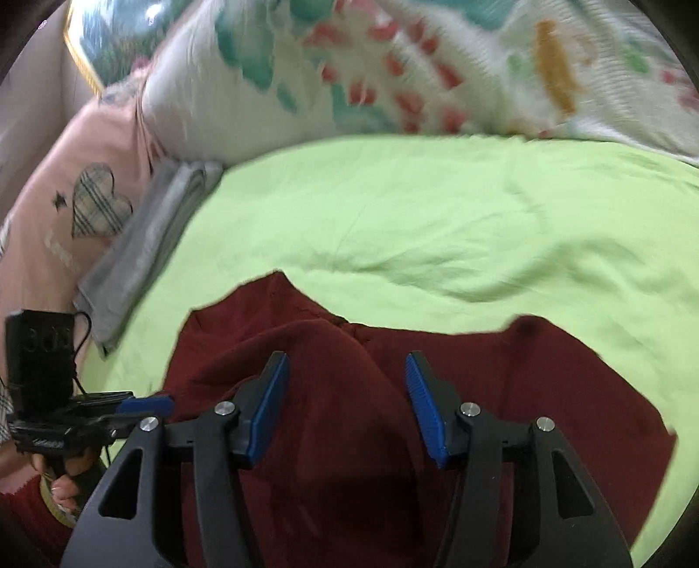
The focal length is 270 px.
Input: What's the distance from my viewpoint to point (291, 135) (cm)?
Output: around 39.3 cm
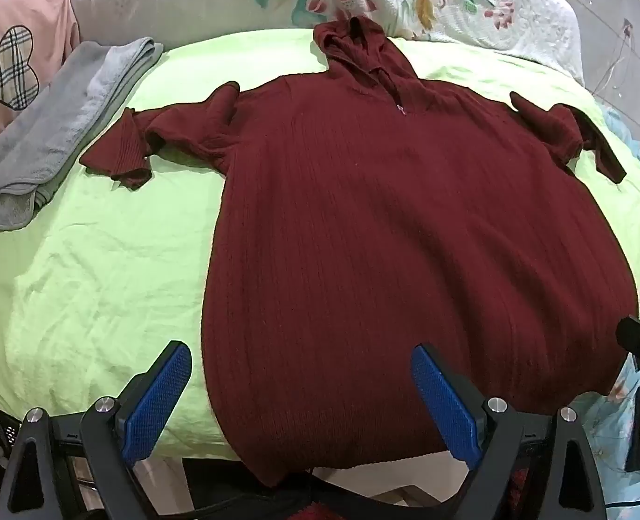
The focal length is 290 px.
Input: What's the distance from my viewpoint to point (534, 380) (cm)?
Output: around 14.8 cm
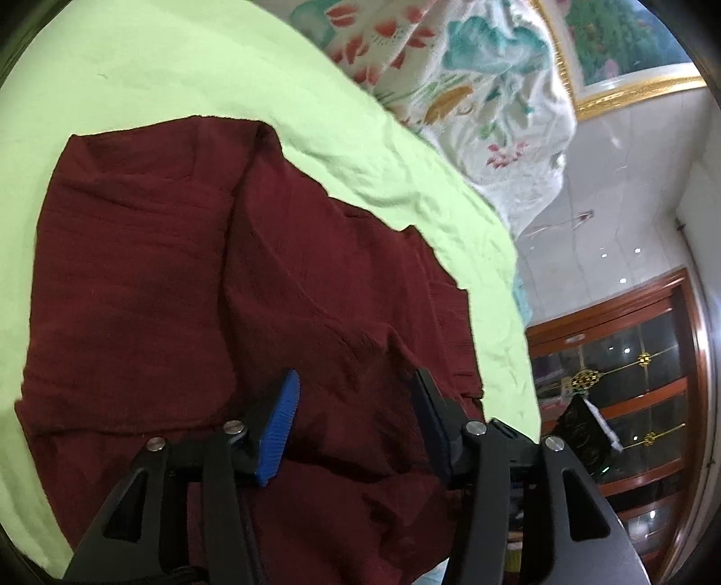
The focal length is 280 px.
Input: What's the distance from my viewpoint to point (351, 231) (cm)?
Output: around 24.1 cm
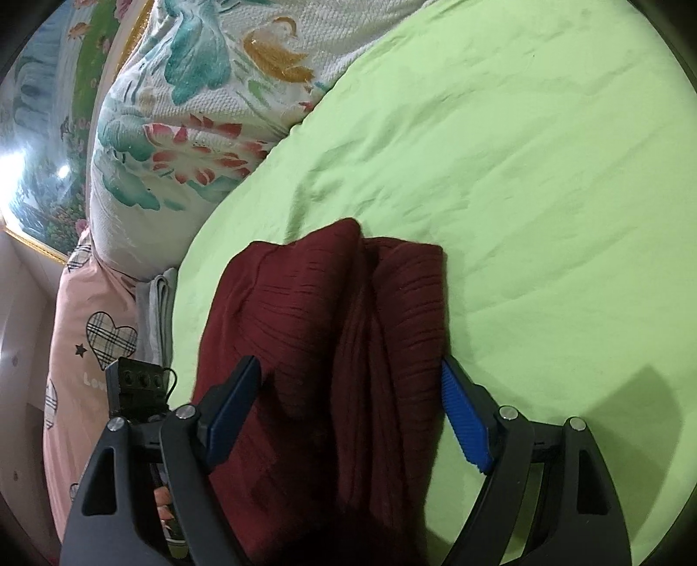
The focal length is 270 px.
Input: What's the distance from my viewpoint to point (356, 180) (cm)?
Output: around 20.6 cm
